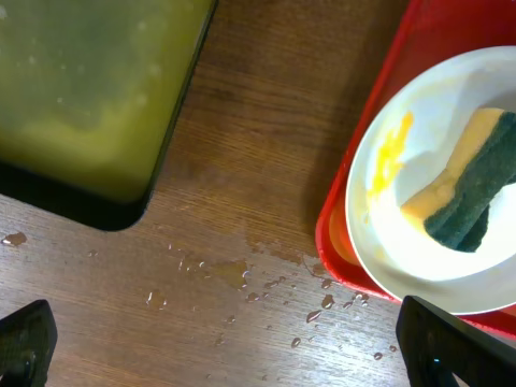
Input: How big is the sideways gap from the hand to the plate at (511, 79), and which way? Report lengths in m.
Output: Right: 0.192 meters.
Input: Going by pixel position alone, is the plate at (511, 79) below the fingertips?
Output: No.
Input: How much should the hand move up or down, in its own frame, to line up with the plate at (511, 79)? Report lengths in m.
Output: Up: 0.039 meters.
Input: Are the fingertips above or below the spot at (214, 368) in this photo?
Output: Above.
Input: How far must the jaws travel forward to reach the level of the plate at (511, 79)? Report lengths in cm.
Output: 17.4 centimeters.
